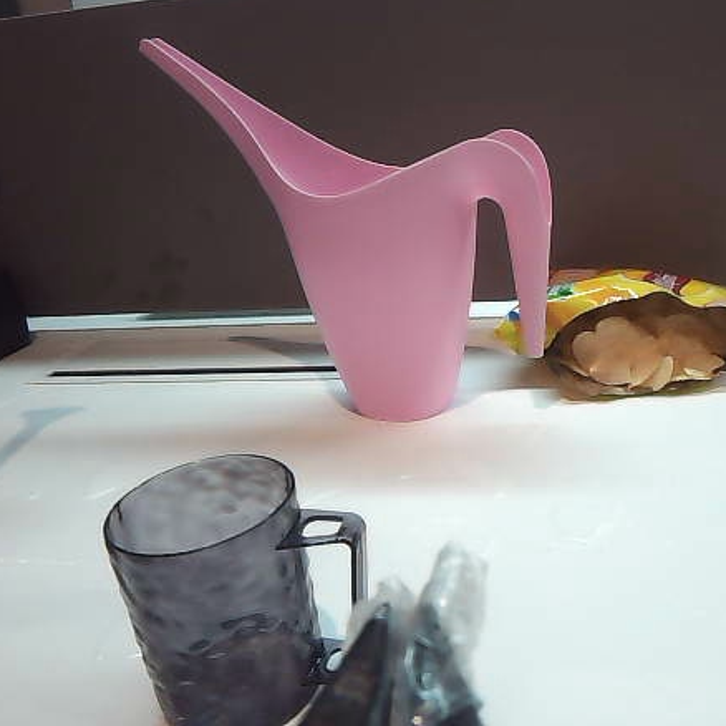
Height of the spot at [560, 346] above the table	27mm
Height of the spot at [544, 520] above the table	0mm
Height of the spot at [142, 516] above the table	87mm
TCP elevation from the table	196mm
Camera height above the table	262mm
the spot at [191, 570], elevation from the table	89mm
